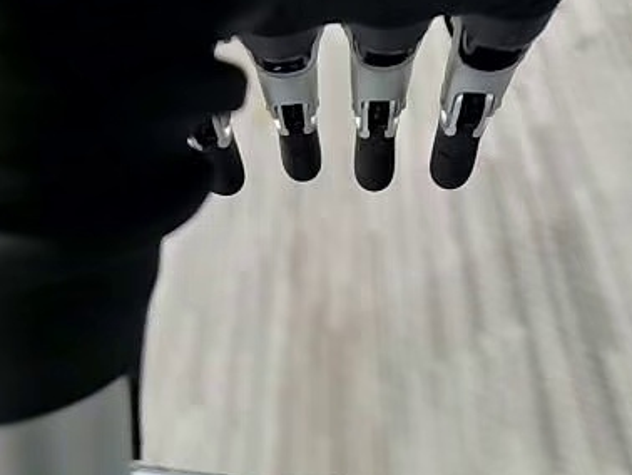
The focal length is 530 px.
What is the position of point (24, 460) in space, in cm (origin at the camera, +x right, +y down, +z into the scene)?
(-3.4, 2.6, 6.1)

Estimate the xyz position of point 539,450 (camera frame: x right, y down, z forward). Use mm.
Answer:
(272, 261, 624)

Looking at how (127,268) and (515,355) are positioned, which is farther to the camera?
(515,355)

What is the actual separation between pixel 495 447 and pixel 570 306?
207 mm

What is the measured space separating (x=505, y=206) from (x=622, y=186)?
0.166m

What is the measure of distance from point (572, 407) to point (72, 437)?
673mm

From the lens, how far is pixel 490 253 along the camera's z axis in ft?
2.614

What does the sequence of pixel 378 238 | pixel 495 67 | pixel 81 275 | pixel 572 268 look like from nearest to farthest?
pixel 81 275 → pixel 495 67 → pixel 572 268 → pixel 378 238

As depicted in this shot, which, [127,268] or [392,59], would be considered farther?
[392,59]

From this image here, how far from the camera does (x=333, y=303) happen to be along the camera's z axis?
0.995 m

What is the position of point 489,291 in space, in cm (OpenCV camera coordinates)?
(25.7, 8.1, 77.4)

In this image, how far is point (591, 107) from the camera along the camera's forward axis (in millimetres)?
763

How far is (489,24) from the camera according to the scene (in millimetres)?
102

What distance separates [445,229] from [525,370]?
0.277 metres

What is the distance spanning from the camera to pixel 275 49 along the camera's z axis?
14.6cm

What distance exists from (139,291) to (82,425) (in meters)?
0.017

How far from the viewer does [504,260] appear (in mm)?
773

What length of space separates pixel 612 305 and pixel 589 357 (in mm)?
69

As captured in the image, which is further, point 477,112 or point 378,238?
point 378,238

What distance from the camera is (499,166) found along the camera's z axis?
0.845m

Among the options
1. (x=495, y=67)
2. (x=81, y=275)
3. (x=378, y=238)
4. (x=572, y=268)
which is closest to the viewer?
(x=81, y=275)

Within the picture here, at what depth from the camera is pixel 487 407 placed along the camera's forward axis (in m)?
0.703

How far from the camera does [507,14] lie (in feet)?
0.297
